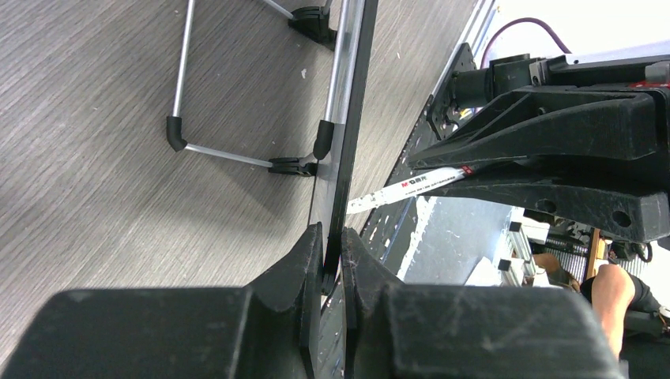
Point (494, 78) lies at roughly 52.7 centimeters from the camera.
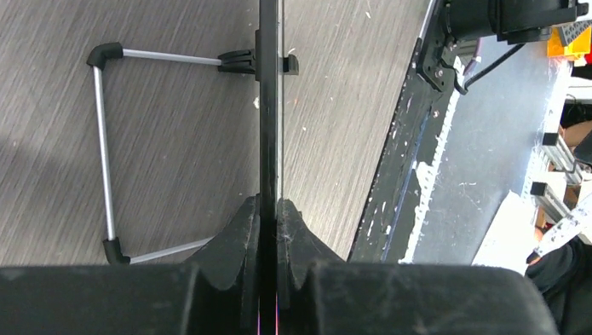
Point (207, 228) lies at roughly 30.9 centimeters from the camera.
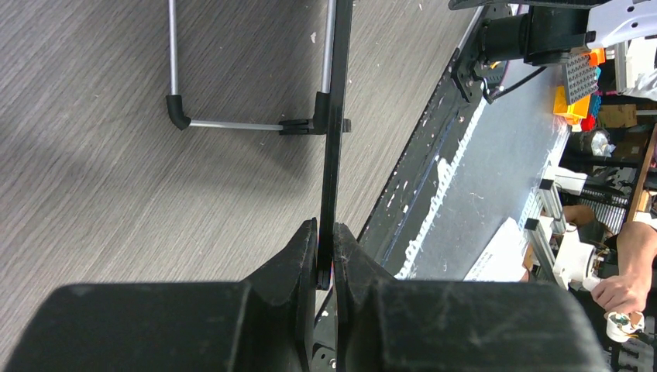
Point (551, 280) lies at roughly 100.9 centimeters from the camera.
